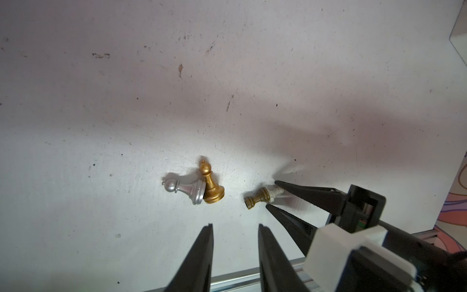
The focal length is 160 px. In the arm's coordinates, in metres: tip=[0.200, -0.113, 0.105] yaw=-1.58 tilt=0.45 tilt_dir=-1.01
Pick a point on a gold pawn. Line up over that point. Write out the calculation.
Gold pawn: pixel (211, 187)
Spot straight below the gripper: (203, 176)
Offset right in the image ≈ 0.007 m
Offset up in the image ≈ -0.011 m
Image right, in the arm's axes = (cos(yaw), sin(yaw)) = (cos(-1.58), sin(-1.58)) = (-0.009, -1.000)
Image up, in the arm's axes = (-sin(yaw), cos(yaw)) = (1.000, -0.009)
Move = offset right × image right + offset up × image up = 0.007 × (-0.009, -1.000) + (-0.011) × (1.000, -0.009) = (-0.011, -0.007) m
Target = tip + move = (0.200, -0.113) + (-0.011, -0.007) = (0.189, -0.120) m
Distance to move = √((-0.011)² + (-0.007)²) = 0.013 m
Lined up already (within 0.02 m)? 0.013 < 0.02, so yes
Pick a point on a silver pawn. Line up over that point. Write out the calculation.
Silver pawn: pixel (185, 189)
Spot straight below the gripper: (203, 176)
Offset right in the image ≈ -0.019 m
Offset up in the image ≈ -0.012 m
Image right, in the arm's axes = (cos(yaw), sin(yaw)) = (cos(-1.58), sin(-1.58)) = (-0.009, -1.000)
Image up, in the arm's axes = (-sin(yaw), cos(yaw)) = (1.000, -0.009)
Move = offset right × image right + offset up × image up = -0.019 × (-0.009, -1.000) + (-0.012) × (1.000, -0.009) = (-0.012, 0.019) m
Target = tip + move = (0.200, -0.113) + (-0.012, 0.019) = (0.188, -0.094) m
Distance to move = √((-0.012)² + 0.019²) = 0.022 m
Lined up already (within 0.02 m)? 0.022 ≥ 0.02, so no
